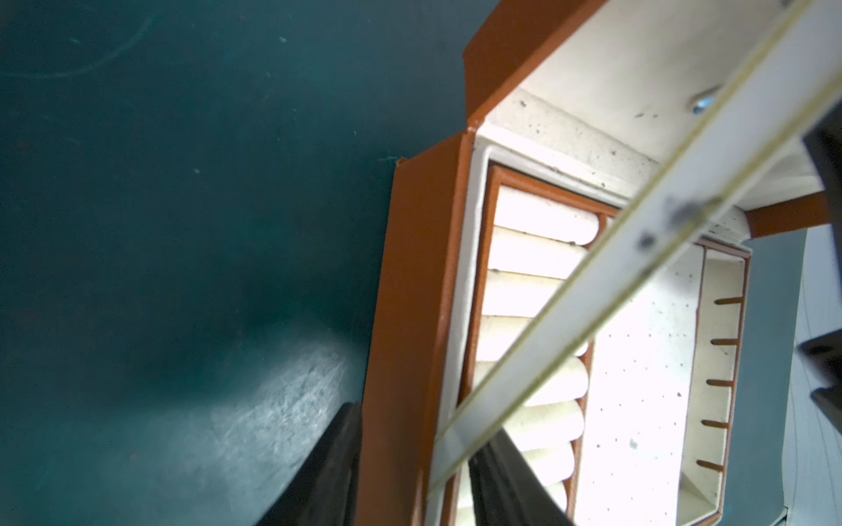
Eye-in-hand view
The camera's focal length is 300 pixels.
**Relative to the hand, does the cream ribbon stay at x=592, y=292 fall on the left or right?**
Right, judging by the image.

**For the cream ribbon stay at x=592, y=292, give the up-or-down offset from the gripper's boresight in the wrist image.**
That's 0.058 m up, gripper frame.

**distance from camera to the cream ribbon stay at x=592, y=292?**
I'd estimate 0.054 m.

